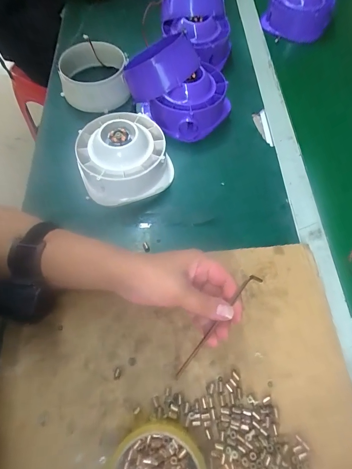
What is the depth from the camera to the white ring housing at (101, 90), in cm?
53.2
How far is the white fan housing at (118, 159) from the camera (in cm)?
43.5
